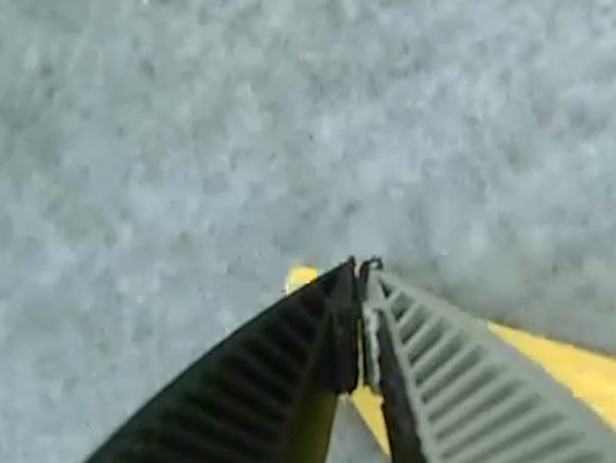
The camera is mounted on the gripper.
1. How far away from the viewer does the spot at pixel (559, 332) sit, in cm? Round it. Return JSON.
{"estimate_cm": 14}
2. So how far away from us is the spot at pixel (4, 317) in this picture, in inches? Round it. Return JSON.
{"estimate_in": 6}
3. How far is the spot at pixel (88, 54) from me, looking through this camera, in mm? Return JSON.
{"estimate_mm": 118}
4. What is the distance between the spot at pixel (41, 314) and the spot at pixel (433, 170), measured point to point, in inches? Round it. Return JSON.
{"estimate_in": 3}
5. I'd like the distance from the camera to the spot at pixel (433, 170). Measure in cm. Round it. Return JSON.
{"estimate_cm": 12}
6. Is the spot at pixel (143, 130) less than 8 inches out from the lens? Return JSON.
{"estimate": true}
